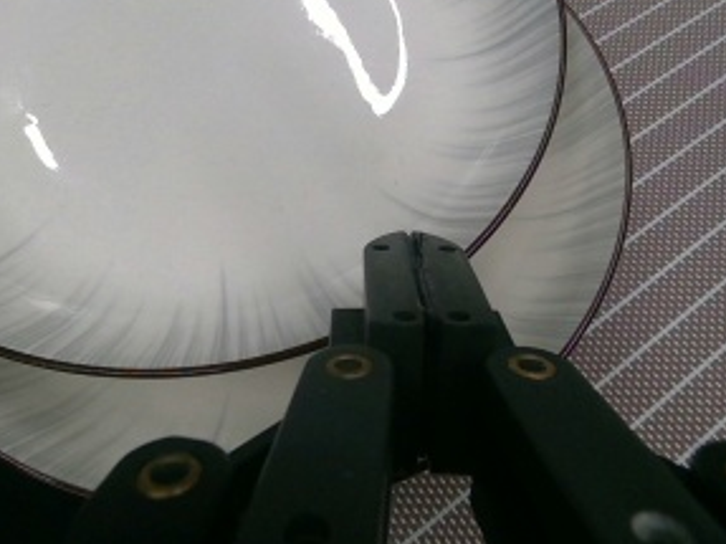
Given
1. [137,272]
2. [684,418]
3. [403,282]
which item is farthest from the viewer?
[137,272]

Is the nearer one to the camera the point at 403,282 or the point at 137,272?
the point at 403,282

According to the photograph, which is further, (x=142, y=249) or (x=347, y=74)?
(x=347, y=74)

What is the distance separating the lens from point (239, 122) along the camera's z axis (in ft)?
0.603

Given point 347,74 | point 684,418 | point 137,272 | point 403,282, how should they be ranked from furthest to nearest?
point 347,74 → point 137,272 → point 684,418 → point 403,282

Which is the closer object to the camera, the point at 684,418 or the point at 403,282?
the point at 403,282

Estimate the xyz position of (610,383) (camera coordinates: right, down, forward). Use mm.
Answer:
(65, 29, 144)

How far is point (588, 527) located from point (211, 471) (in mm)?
37

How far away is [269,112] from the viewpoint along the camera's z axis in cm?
18.5

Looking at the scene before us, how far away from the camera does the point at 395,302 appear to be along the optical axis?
8.7 cm

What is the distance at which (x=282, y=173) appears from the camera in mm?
177

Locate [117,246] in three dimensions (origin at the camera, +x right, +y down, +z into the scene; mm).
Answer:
(-75, -8, 167)

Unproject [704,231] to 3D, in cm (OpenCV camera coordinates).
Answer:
(10.2, -1.2, 16.4)

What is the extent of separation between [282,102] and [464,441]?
0.458 feet

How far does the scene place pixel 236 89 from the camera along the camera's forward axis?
0.187 meters

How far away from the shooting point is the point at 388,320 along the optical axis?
81 mm

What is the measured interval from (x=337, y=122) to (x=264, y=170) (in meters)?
0.029

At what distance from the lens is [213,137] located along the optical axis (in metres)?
0.182

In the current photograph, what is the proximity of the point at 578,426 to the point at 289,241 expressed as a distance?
120mm

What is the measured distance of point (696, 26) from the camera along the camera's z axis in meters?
0.201

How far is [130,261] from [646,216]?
15.7 cm

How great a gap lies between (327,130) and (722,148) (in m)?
0.129

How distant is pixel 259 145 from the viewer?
0.594 ft
